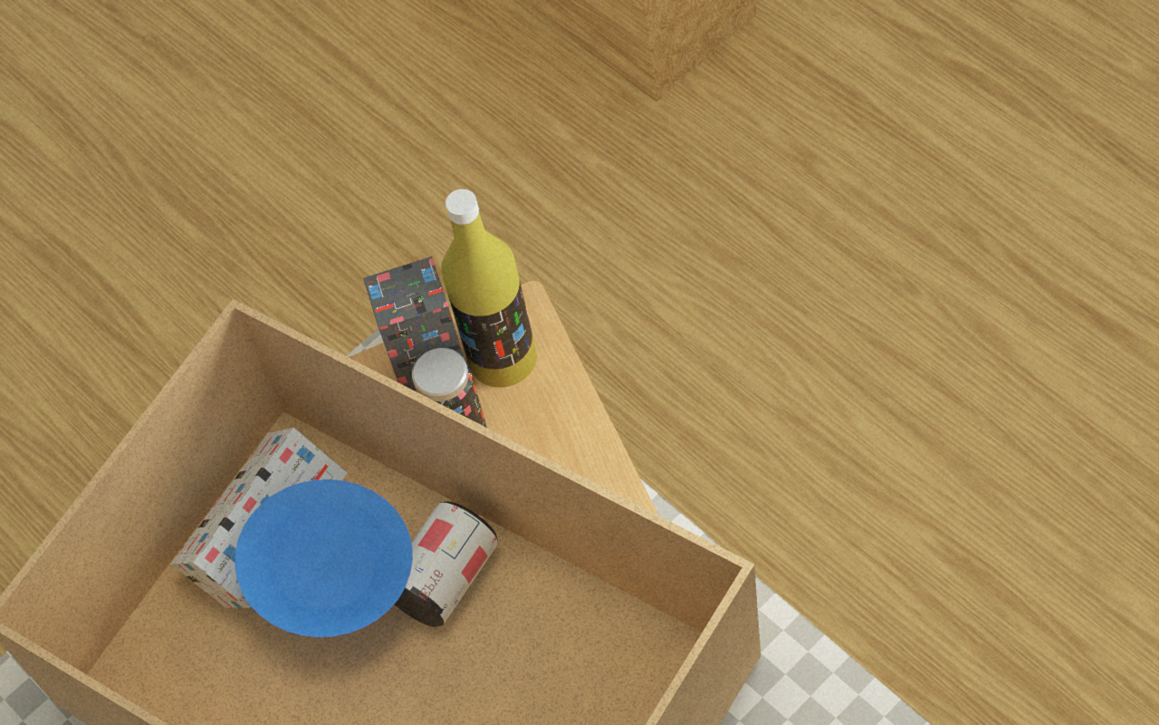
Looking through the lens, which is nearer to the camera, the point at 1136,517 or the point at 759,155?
the point at 1136,517

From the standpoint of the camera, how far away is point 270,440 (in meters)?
2.16

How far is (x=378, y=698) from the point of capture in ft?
6.82

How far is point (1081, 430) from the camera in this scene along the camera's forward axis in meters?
2.96

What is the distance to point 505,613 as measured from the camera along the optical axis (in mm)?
2111

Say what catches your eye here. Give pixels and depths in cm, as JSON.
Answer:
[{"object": "can", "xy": [445, 562], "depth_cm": 206.9}, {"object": "bottle", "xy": [486, 298], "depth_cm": 209.3}]

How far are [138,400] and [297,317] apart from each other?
0.27 metres

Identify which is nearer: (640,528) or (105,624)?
(640,528)

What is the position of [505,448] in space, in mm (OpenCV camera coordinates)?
(-70, 81, 1965)

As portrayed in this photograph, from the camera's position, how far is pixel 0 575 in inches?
119.15

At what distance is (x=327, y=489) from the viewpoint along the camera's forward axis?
2.11 metres

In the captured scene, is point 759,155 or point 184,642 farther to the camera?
point 759,155

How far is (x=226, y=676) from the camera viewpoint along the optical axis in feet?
6.92

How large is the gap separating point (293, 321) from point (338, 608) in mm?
1199

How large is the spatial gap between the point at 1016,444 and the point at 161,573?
4.370 feet

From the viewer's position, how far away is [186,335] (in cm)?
320.4

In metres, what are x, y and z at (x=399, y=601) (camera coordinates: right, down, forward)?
(-0.182, 0.241, 2.089)

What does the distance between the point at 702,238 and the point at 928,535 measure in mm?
602
